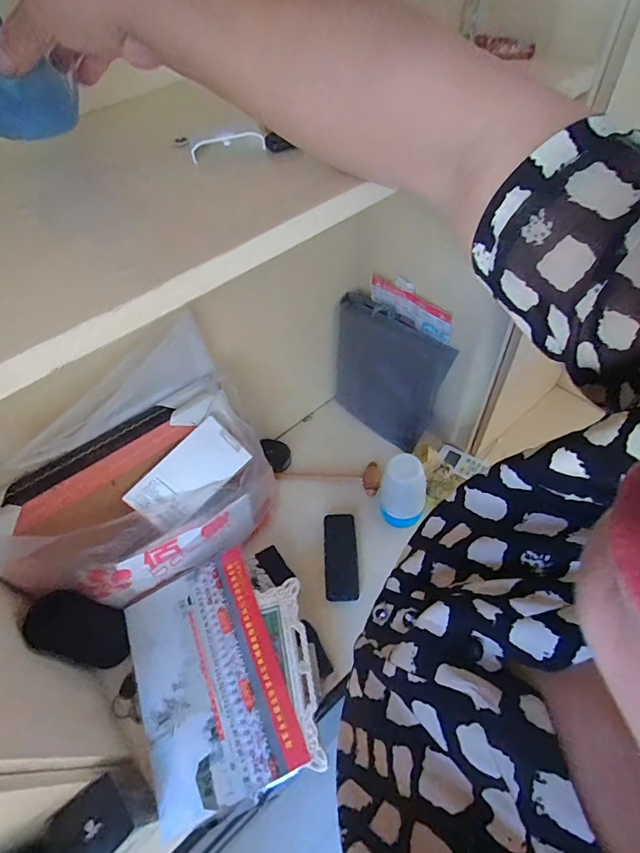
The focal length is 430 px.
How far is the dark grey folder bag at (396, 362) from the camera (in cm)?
84.8
